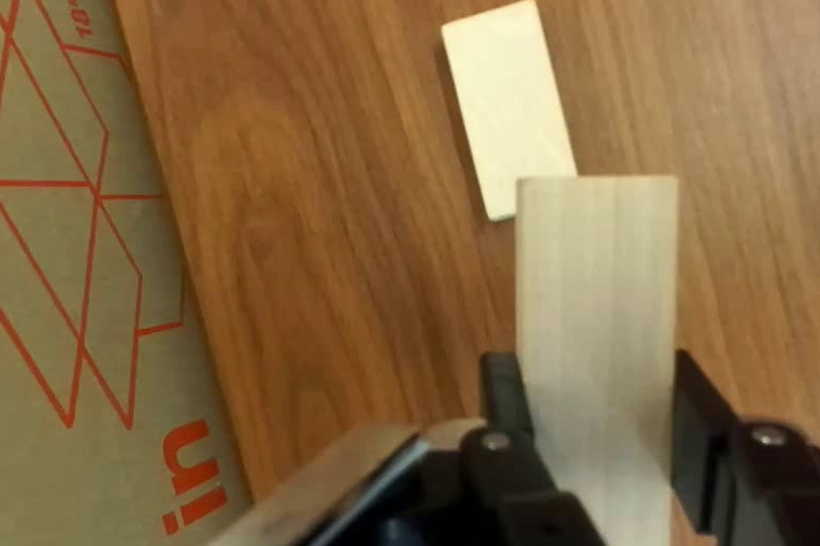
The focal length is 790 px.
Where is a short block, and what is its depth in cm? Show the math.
Pixel: (508, 103)
Edges: (462, 122), (560, 98)
Size in the image = sqrt((560 - 462)^2 + (122 - 98)^2) = 101 px
True size ≈ 3.0 cm
Distance = focal length * true size / size in the image = 790 * 3.0 / 101 = 23.5 cm
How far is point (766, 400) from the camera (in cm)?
24.9
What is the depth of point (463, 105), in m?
0.241
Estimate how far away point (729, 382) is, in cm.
25.0
